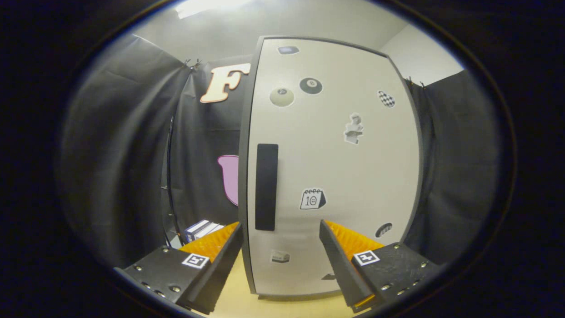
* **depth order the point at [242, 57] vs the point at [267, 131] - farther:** the point at [242, 57]
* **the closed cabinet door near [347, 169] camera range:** 22.3 centimeters
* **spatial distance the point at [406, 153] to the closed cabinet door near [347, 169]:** 14.5 centimeters
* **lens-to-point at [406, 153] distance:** 21.9 centimeters
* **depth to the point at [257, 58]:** 24.2 centimeters
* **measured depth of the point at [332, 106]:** 22.8 centimeters
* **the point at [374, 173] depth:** 22.1 centimeters
